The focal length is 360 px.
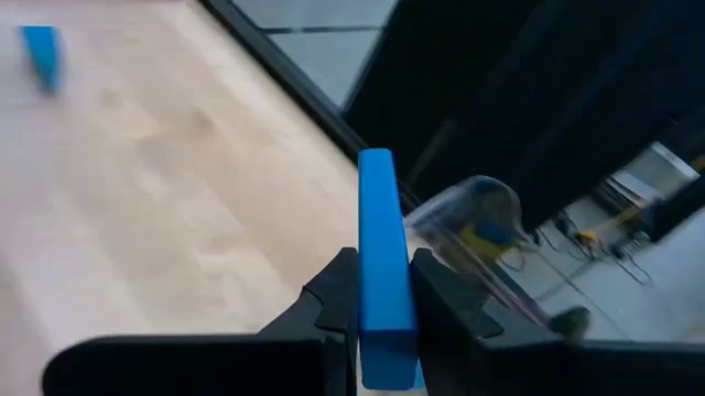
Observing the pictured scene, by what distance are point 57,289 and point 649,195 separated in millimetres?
2997

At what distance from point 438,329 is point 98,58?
43.2 cm

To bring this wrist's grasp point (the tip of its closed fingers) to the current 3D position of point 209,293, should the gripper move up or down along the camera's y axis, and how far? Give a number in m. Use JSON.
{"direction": "down", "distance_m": 0.050}

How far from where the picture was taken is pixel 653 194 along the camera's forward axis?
2350mm

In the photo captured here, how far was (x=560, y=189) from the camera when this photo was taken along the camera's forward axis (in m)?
1.31

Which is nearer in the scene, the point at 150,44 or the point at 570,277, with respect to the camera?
the point at 150,44

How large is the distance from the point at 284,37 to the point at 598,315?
2313 millimetres

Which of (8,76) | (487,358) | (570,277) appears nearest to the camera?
(487,358)

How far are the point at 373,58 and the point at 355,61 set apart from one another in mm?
858

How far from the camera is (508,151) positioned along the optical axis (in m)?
1.31

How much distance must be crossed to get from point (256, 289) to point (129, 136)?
0.595ft

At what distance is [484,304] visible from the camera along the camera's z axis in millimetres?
70

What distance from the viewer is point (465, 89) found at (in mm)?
1279

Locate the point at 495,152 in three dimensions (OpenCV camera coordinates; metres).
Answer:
(0.522, -0.175, 1.332)

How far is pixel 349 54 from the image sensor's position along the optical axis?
2387 millimetres

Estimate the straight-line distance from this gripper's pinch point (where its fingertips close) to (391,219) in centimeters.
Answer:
1.4

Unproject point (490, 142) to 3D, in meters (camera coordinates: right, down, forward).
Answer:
(0.501, -0.210, 1.320)

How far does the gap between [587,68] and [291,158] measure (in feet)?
3.57

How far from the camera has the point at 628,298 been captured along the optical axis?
6.344 ft

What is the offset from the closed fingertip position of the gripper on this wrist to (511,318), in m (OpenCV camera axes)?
(0.018, 0.003, -0.044)

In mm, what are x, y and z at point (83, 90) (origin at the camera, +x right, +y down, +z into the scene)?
(-251, -100, 327)

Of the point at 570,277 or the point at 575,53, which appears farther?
the point at 570,277

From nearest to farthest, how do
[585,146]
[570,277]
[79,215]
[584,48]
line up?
[79,215] → [584,48] → [585,146] → [570,277]

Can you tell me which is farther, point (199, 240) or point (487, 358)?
point (199, 240)

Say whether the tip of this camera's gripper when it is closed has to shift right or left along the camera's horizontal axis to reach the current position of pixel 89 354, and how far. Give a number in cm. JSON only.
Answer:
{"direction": "left", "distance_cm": 3.6}

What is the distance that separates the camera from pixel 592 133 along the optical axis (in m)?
1.16

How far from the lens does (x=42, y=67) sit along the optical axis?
30.5cm
